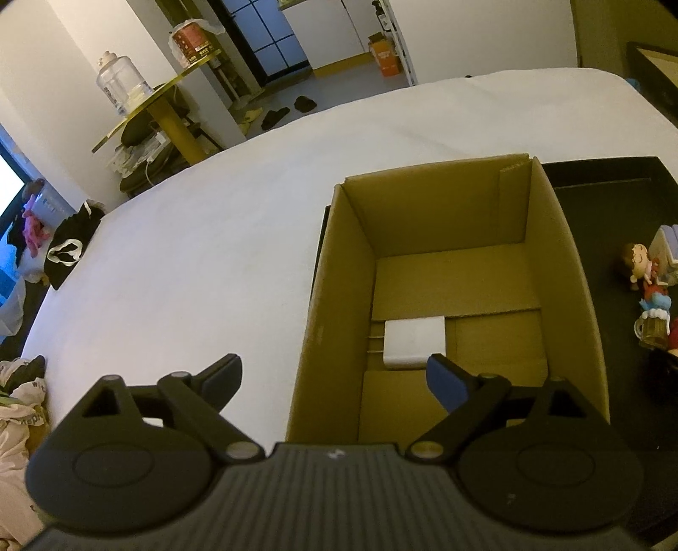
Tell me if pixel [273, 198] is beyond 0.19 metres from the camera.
Yep

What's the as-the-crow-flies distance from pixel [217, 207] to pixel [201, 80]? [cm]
147.2 centimetres

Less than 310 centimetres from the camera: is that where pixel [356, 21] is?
Yep

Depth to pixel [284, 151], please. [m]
0.548 metres

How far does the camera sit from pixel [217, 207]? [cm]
52.5 centimetres

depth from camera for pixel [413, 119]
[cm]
45.1 centimetres

